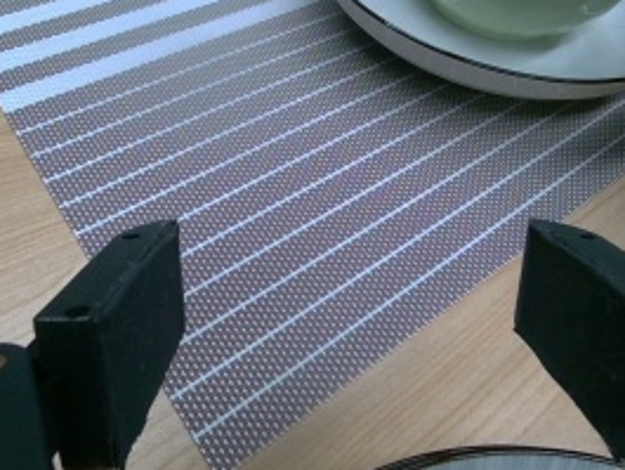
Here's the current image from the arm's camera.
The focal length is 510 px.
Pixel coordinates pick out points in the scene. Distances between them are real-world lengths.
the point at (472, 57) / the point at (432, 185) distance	7.4 centimetres.
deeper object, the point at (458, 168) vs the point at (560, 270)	The point at (458, 168).
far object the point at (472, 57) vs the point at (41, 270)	The point at (472, 57).
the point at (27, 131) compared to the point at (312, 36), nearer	The point at (27, 131).
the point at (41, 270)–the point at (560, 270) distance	14.5 centimetres.
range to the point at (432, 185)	19.5 centimetres.
